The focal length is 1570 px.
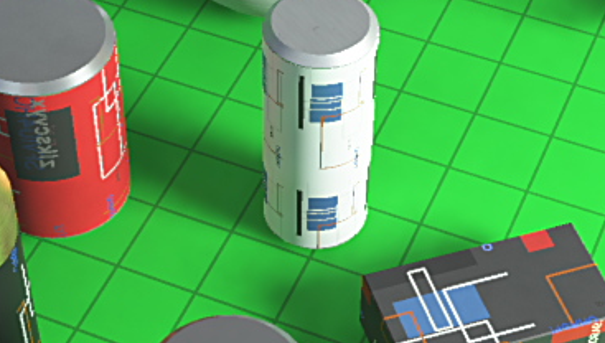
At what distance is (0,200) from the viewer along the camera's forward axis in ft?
2.07

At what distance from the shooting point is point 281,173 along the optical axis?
76.1cm

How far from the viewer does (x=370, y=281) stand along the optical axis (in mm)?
738

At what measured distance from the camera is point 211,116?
2.824 ft

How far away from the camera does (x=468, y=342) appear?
0.71 metres

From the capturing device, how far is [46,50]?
2.410 ft
